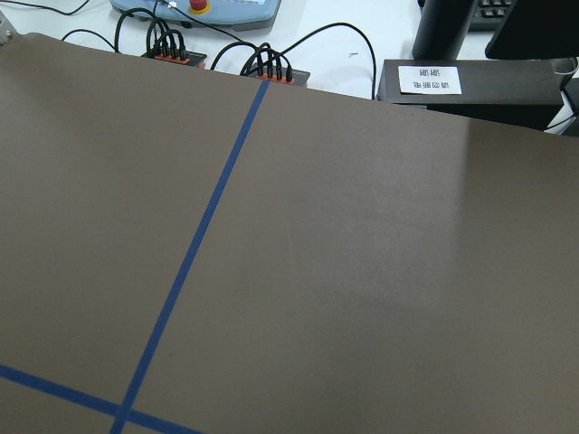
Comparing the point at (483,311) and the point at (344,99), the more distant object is the point at (344,99).
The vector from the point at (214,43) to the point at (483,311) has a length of 58 centimetres.
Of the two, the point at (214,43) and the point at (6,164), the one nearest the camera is the point at (6,164).
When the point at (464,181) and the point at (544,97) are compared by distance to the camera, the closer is the point at (464,181).
